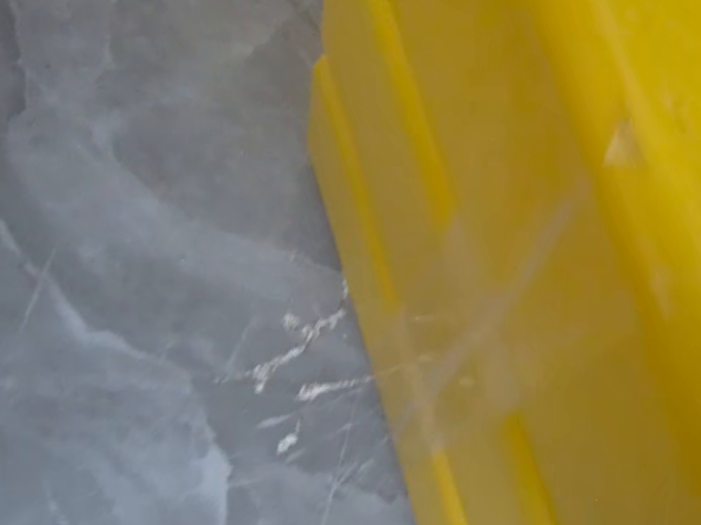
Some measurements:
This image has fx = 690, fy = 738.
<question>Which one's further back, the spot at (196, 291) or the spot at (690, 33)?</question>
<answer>The spot at (196, 291).</answer>
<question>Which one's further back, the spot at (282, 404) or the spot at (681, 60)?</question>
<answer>The spot at (282, 404).</answer>
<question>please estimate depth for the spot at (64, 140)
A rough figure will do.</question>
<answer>33 cm.</answer>
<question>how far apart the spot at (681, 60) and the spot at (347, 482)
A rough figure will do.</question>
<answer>23 cm.</answer>
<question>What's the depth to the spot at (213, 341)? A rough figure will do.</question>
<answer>31 cm.</answer>
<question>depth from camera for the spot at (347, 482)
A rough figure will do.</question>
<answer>30 cm.</answer>
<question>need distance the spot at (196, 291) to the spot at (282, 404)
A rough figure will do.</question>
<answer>5 cm.</answer>
